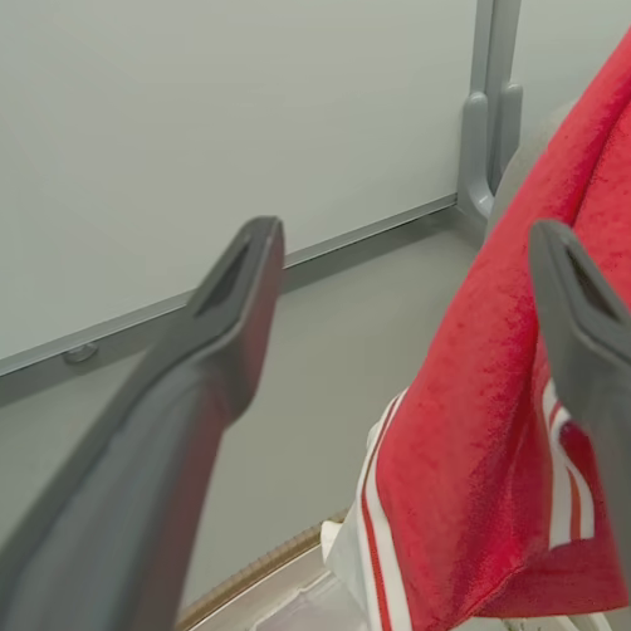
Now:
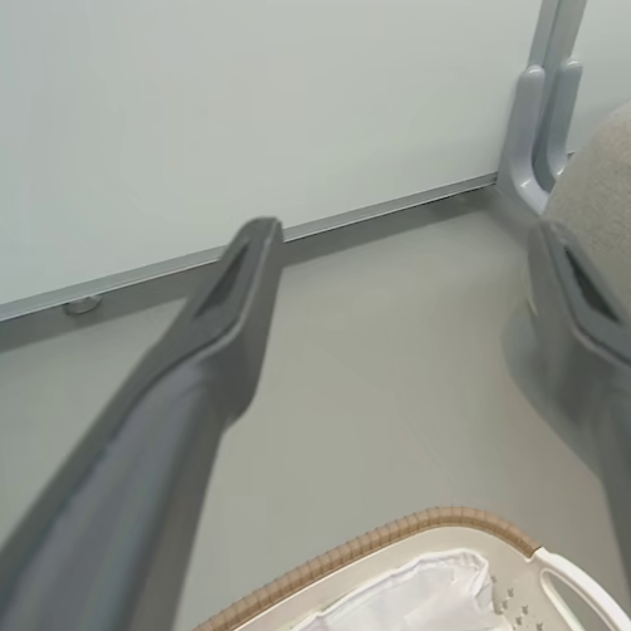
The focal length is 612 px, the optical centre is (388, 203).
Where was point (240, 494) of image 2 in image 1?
[236, 507]
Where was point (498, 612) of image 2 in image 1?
hidden
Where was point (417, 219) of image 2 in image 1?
[389, 243]
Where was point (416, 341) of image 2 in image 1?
[392, 354]
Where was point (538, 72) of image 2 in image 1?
[481, 97]
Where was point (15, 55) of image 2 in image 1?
[2, 132]
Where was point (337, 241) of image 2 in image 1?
[315, 272]
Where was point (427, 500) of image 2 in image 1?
hidden
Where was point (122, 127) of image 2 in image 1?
[102, 185]
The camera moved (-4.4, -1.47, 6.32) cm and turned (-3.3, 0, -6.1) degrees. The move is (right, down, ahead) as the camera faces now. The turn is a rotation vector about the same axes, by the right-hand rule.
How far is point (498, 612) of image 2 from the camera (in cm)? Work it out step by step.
In image 1: hidden, so can't triangulate
Estimated depth ~ 40.4 cm
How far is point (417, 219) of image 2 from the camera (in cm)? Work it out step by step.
In image 1: (389, 243)
Lens distortion: small
With the camera's turn undone = (389, 243) rotated by (3.3, 0, 6.1) degrees = (387, 208)
Disparity in x = 387 - 417 = -30 px
Pixels from centre = 387 - 388 = -1 px
Depth = (focal length * move right - pixels from centre * move ahead) / disparity = (612 * (-4.4) - (-1) * 6.32) / (-30) = (-2692.8 - (-6.32)) / (-30) = -2686.48 / (-30) = 89.5 cm
